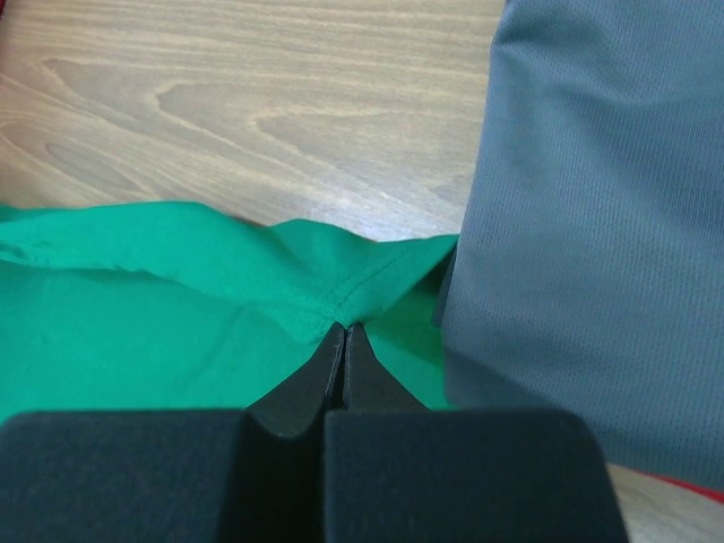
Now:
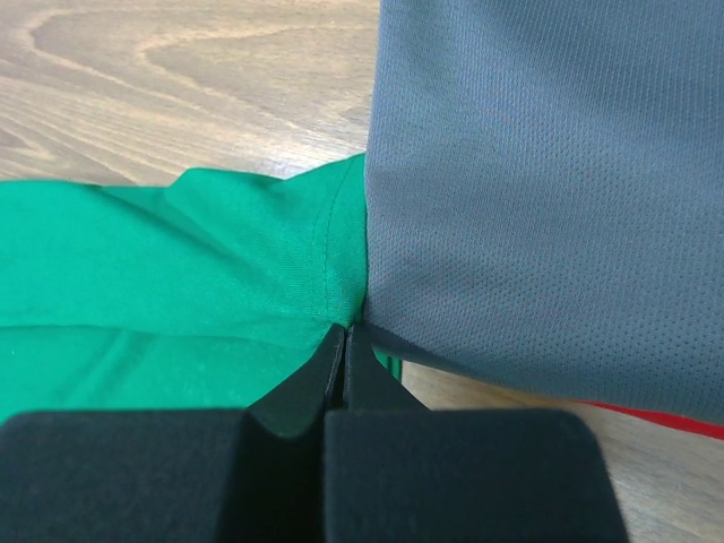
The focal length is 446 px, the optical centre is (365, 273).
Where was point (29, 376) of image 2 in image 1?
[120, 393]
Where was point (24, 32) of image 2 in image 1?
[152, 95]
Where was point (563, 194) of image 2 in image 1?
[646, 292]
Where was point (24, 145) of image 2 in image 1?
[139, 189]
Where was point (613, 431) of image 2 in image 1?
[679, 507]
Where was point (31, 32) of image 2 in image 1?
[158, 96]
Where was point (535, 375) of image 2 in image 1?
[613, 447]
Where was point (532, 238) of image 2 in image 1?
[615, 327]
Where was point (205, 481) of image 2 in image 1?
on the gripper
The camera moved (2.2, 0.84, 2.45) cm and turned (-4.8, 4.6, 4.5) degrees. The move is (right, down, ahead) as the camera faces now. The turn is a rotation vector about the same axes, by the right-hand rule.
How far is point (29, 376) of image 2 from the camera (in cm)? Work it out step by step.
Same point in image 1: (120, 393)
Lens distortion: small
With the camera's turn undone = (120, 393) rotated by (4.8, -4.6, -4.5) degrees = (86, 379)
Shift in x = 86 - 29 = 57 px
Pixels from centre = 86 - 365 = -279 px
Depth = (focal length × move right - pixels from centre × move ahead) / shift = (446 × 2.2 - (-279) × 2.45) / 57 = (981.2 - (-683.55)) / 57 = 1664.75 / 57 = 29.2 cm
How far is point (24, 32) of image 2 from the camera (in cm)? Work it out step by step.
Same point in image 1: (152, 95)
Lens distortion: small
With the camera's turn undone = (152, 95) rotated by (4.8, -4.6, -4.5) degrees = (81, 61)
Shift in x = 81 - 24 = 57 px
Pixels from centre = 81 - 365 = -284 px
Depth = (focal length × move right - pixels from centre × move ahead) / shift = (446 × 2.2 - (-284) × 2.45) / 57 = (981.2 - (-695.8)) / 57 = 1677 / 57 = 29.4 cm
